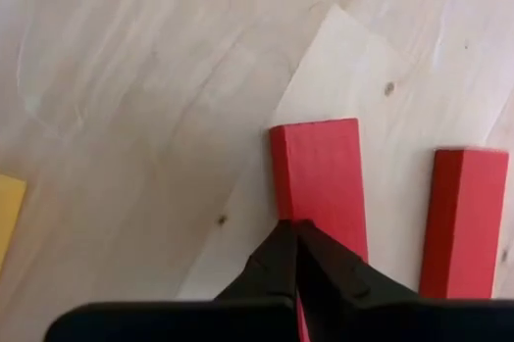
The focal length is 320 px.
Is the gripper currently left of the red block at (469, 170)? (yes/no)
Yes
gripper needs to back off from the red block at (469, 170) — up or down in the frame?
Down
